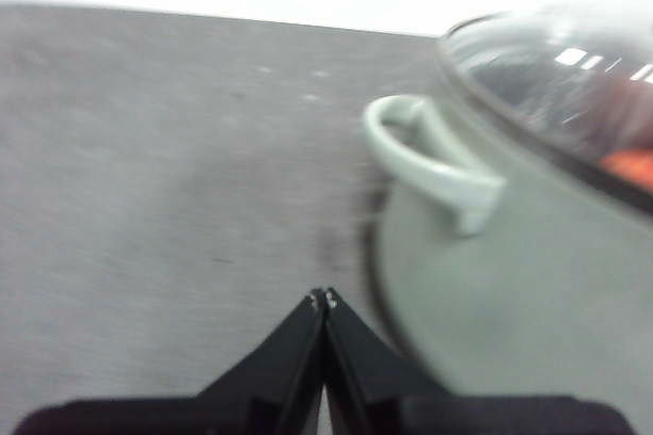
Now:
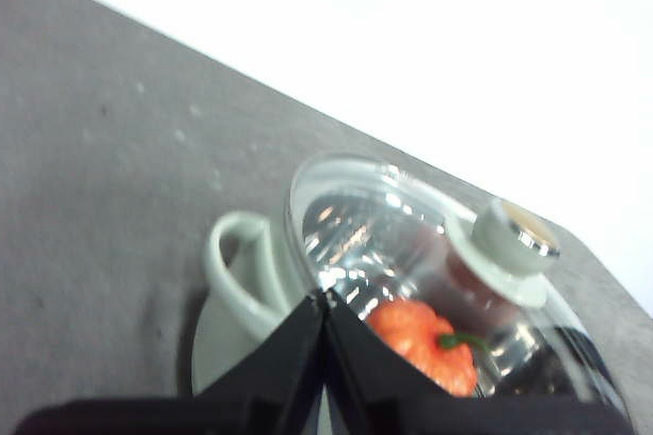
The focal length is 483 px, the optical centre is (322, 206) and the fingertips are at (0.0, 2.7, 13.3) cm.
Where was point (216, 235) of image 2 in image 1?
[372, 115]
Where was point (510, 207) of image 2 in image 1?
out of view
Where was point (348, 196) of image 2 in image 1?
[511, 65]
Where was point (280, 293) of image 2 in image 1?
[465, 154]
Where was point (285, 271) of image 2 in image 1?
[465, 131]
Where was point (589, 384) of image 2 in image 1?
out of view
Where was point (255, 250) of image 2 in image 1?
[421, 126]
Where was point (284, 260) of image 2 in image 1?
[460, 122]
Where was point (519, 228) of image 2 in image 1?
out of view
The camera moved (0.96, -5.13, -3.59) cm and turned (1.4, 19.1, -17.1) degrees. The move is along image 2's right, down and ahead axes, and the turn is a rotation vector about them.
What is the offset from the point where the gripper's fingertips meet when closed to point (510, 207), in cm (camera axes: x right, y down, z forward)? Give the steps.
In image 1: out of view, so can't triangulate
Depth ≈ 27.5 cm
Right of the camera = (x − centre x) × depth ÷ focal length = (510 − 322) × 27.5 ÷ 483 = 10.7 cm
Down from the camera = (y − centre y) × depth ÷ focal length = (207 − 206) × 27.5 ÷ 483 = 0.1 cm
From the fingertips = (right, down, depth) − fingertips = (10.7, 0.1, 27.5) − (0.0, 2.7, 13.3) = (10.7, -2.6, 14.2) cm
Between the fingers? no
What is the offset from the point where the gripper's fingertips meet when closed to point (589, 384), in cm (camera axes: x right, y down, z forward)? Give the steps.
In image 1: out of view, so can't triangulate
Depth ≈ 31.5 cm
Right of the camera ≈ 17.3 cm
Down from the camera ≈ 11.5 cm
From the fingertips = (right, down, depth) − fingertips = (17.3, 11.5, 31.5) − (0.0, 2.7, 13.3) = (17.3, 8.8, 18.2) cm
Between the fingers? no
